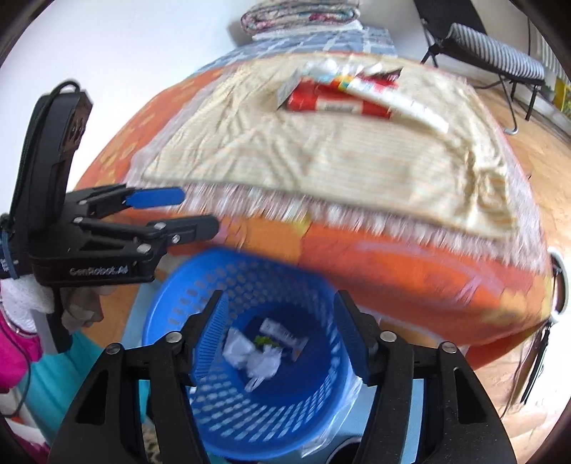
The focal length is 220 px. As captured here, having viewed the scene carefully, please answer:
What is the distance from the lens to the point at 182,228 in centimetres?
13.0

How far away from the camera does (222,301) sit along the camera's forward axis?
0.348 feet

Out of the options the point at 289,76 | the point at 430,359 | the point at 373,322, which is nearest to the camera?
the point at 430,359

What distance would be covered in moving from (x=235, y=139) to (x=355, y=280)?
224 mm

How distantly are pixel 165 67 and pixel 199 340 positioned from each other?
3.984ft

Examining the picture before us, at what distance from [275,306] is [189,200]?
0.877 ft

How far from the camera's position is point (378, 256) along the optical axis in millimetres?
161

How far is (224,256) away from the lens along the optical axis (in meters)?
0.27

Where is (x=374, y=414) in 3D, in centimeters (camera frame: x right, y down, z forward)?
(2.5, 4.8, 4.1)

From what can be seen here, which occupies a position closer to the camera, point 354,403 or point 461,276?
point 461,276

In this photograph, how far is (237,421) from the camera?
0.22 m

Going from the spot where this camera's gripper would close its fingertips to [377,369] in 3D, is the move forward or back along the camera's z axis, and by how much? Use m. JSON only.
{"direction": "back", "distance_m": 0.067}

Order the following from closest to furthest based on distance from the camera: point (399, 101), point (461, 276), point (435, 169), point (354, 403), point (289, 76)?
point (461, 276)
point (435, 169)
point (399, 101)
point (354, 403)
point (289, 76)

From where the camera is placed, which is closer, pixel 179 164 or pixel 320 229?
pixel 320 229

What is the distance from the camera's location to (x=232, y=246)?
0.653ft

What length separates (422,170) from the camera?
0.18 m

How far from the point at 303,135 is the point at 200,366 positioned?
0.801ft

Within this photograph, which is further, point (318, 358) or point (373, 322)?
point (318, 358)

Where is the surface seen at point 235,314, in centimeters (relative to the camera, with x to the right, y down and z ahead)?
(-8.6, 14.8, 39.5)

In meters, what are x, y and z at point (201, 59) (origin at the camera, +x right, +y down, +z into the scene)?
(-0.456, -1.020, 0.891)

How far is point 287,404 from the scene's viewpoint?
30.1cm

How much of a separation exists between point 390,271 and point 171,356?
154 millimetres

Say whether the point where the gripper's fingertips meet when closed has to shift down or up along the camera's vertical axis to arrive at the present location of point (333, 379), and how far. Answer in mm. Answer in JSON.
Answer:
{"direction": "down", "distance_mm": 97}

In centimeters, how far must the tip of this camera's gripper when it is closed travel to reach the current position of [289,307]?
29.0

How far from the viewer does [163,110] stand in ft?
1.66

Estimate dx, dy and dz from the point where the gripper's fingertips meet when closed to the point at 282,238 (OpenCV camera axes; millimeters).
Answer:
(0, -36, 60)

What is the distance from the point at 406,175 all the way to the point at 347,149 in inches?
2.66
